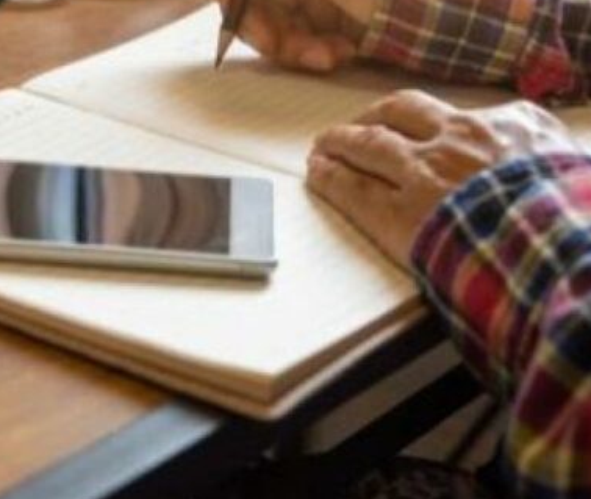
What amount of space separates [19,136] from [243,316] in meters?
0.22

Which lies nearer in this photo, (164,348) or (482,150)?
(164,348)

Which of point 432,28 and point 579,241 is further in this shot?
point 432,28

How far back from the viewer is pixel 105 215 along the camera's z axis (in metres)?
0.73

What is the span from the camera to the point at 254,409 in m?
0.62

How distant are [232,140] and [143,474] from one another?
0.30 m

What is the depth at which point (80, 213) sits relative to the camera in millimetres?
727

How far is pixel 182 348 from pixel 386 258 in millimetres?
133

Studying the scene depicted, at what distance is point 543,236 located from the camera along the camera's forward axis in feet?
2.22

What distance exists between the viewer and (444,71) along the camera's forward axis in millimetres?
943

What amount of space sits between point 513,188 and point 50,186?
0.20 m

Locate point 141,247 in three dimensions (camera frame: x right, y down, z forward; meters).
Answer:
(-0.06, 0.00, 0.70)

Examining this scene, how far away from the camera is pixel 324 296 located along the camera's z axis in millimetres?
689

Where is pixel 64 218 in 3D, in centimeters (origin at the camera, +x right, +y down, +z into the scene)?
(-10, -1, 72)

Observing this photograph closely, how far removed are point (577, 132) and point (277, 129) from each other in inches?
6.1

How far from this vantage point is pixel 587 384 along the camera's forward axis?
603mm

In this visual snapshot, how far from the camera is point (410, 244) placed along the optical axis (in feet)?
2.38

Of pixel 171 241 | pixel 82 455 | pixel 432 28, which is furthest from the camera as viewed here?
pixel 432 28

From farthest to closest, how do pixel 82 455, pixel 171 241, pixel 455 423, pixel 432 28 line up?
pixel 455 423
pixel 432 28
pixel 171 241
pixel 82 455

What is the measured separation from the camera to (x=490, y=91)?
94 centimetres

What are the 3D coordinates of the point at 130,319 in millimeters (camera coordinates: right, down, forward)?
(-64, 27, 653)

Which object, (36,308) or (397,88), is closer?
(36,308)

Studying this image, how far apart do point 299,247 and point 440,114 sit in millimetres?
112
